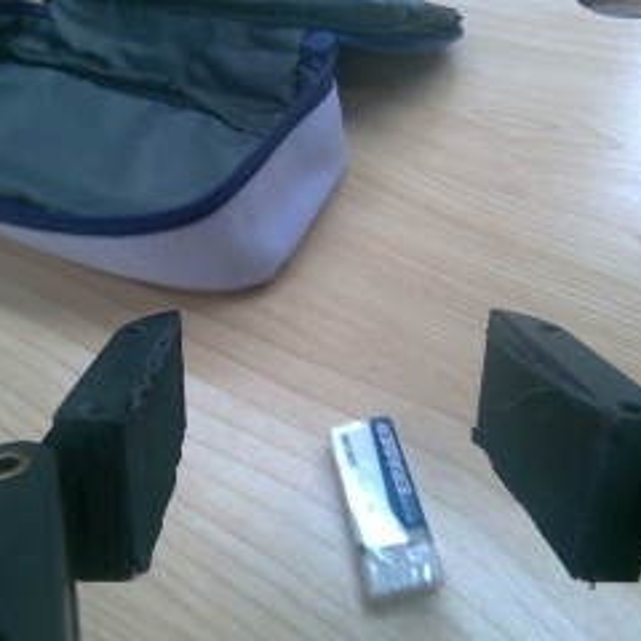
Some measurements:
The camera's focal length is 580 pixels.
Please tell me how long the eraser at <401, 570> is.
Roughly 1.7 in at its longest.
How far away from the viewer does the pencil case at <118, 126> sit?
Its depth is about 10.0 in.
Give me the width of the eraser at <401, 570>, please.
roughly 0.6 in
The eraser at <401, 570> — depth?
Somewhere near 5.2 in.
